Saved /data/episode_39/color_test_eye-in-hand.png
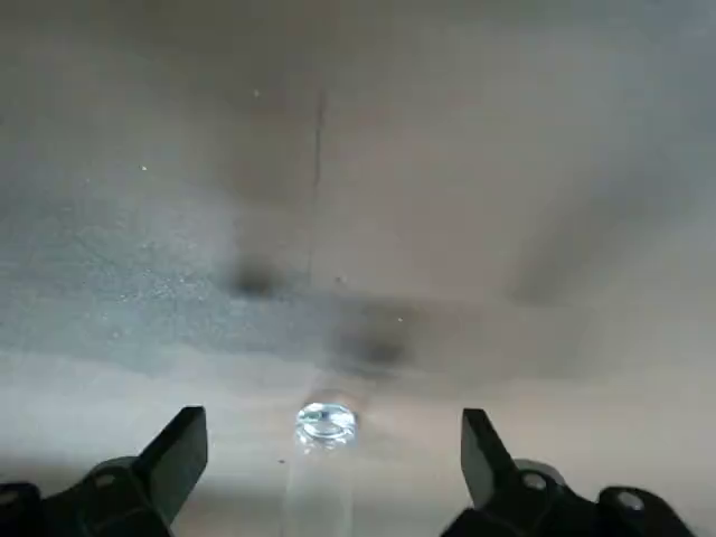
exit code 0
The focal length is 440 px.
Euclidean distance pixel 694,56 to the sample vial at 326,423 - 18.1 centimetres.
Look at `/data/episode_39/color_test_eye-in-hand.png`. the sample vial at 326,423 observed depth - 20.0 centimetres.
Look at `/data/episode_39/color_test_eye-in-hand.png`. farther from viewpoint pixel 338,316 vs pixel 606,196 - Pixel 338,316.
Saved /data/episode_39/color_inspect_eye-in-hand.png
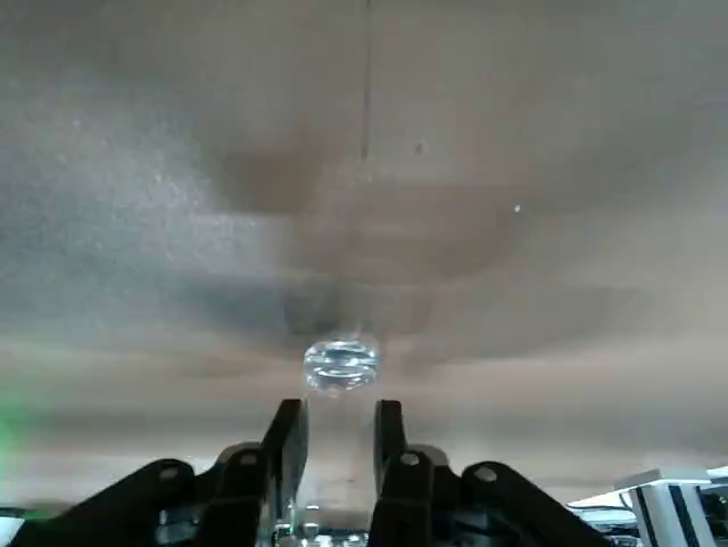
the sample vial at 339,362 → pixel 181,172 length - 9.5 centimetres.
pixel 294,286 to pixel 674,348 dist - 14.1 centimetres.
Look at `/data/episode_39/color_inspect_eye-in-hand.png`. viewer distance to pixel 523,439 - 27.9 centimetres.
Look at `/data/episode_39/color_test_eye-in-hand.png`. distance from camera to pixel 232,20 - 9.4 centimetres.
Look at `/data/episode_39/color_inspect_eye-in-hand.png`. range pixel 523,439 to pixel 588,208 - 22.3 centimetres.
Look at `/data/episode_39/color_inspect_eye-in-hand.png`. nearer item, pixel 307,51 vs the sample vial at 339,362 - Pixel 307,51.
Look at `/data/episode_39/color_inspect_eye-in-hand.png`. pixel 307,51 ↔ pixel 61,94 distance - 4.2 centimetres.
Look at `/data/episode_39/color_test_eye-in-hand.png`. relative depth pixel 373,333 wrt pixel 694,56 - 6.5 centimetres.
